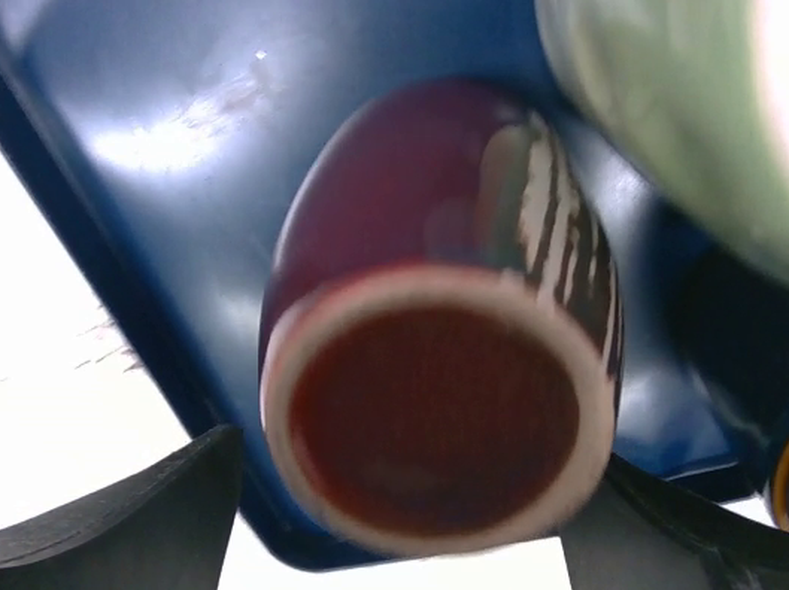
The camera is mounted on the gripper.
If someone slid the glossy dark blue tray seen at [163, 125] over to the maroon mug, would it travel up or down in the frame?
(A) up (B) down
(B) down

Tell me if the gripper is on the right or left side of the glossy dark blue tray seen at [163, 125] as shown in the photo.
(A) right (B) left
(A) right

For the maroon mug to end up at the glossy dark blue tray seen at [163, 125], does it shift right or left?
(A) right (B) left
(B) left

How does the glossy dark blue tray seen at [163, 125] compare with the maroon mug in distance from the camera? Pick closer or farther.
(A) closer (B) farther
(B) farther

